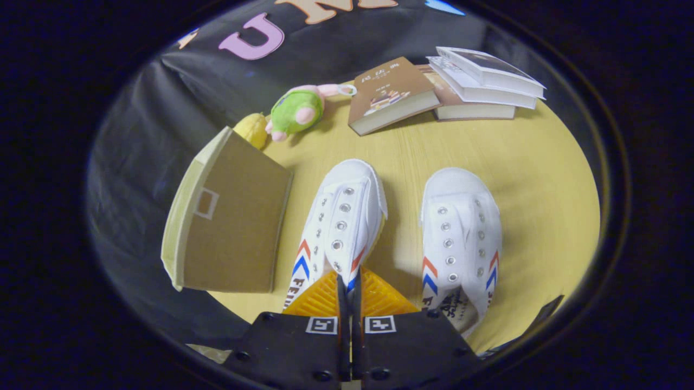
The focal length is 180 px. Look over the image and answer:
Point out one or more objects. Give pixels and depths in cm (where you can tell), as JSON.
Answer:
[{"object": "counter", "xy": [542, 179]}, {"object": "storage box", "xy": [227, 219], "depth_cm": 20.7}]

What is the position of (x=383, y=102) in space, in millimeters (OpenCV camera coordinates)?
(53, -193, 252)

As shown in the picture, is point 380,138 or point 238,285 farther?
point 380,138

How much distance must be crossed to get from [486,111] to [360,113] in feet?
0.759

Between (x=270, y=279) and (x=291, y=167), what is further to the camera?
(x=291, y=167)

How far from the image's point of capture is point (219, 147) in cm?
19.7

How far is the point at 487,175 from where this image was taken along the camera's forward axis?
191 mm

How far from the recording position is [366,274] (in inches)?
5.03

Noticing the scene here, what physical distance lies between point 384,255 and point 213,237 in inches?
9.04

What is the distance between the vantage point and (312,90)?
12.82 inches

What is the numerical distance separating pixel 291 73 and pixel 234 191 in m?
0.673

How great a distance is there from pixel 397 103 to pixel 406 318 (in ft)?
0.975

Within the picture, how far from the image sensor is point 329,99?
1.398 feet

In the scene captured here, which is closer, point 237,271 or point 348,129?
point 237,271

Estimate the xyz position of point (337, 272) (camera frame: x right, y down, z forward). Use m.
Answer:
(-0.011, 0.062, 0.126)

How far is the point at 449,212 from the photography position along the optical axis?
15.3cm

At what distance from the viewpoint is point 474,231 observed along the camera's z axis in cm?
13.4

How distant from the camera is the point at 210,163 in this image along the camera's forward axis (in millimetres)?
183
